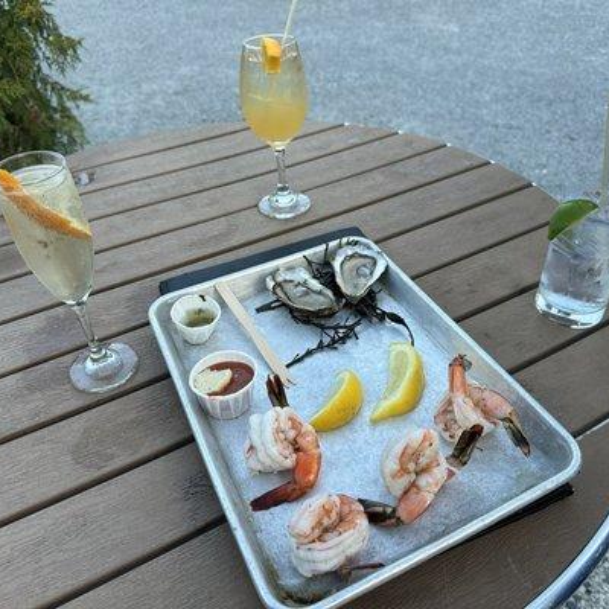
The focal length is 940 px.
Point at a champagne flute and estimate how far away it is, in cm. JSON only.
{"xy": [58, 255], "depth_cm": 73.2}
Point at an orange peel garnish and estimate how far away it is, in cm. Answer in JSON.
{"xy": [38, 207], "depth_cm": 70.3}
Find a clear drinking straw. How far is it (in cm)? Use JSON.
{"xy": [608, 148], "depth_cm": 75.1}
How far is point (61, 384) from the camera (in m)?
0.782
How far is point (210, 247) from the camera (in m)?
0.945
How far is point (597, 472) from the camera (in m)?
0.687
